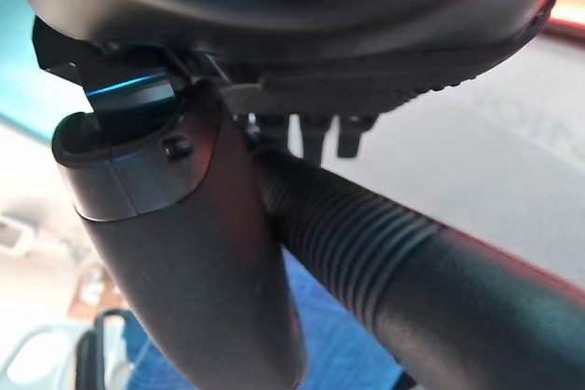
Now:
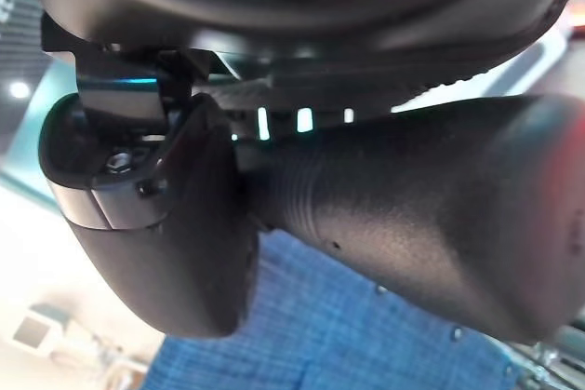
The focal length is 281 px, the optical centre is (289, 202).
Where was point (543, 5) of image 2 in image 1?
on the gripper
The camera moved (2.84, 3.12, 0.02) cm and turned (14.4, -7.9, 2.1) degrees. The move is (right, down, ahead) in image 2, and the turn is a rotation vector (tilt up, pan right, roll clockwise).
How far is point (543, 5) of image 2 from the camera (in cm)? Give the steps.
Same point in image 1: it moves with the camera, so can't triangulate
Estimated depth ≈ 4.4 cm
